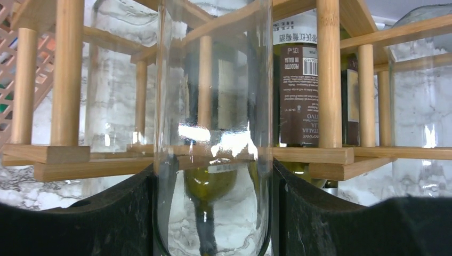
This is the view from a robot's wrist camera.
In image coordinates, the label at (298, 82) lies on the following side of the gripper: right.
To be in the horizontal centre of the wrist-camera image, the wine bottle at (296, 95) would need to be nudged to the left.
